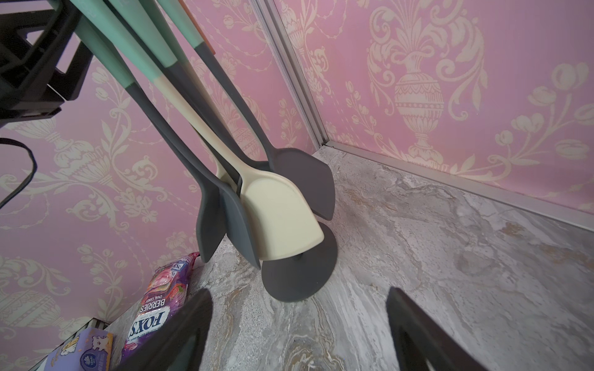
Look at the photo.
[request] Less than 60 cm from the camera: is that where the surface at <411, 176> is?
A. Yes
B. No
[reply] A
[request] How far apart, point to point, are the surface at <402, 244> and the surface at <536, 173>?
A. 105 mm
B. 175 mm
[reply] B
